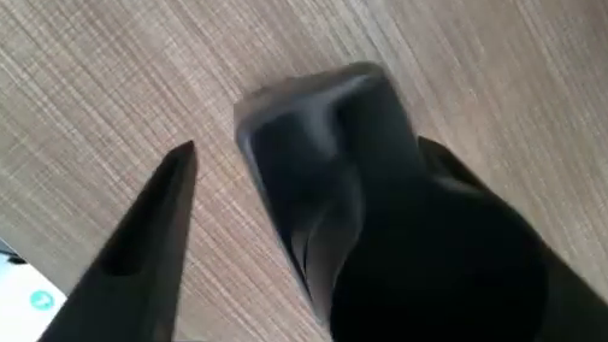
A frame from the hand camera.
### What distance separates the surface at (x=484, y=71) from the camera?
around 18.3cm

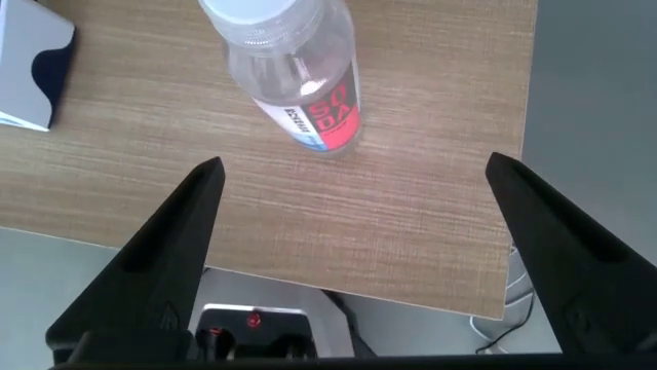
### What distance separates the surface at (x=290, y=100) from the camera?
around 14.0cm

